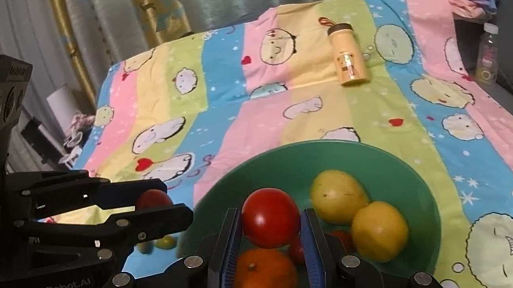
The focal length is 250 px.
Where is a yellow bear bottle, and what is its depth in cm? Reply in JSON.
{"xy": [348, 56], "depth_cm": 48.1}
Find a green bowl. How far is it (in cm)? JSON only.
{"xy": [411, 183], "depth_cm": 18.8}
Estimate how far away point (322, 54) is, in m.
0.552
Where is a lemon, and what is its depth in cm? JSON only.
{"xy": [380, 230], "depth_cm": 18.6}
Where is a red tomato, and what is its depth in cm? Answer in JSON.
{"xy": [270, 222], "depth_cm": 11.4}
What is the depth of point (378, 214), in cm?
19.4
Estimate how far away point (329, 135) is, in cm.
38.4
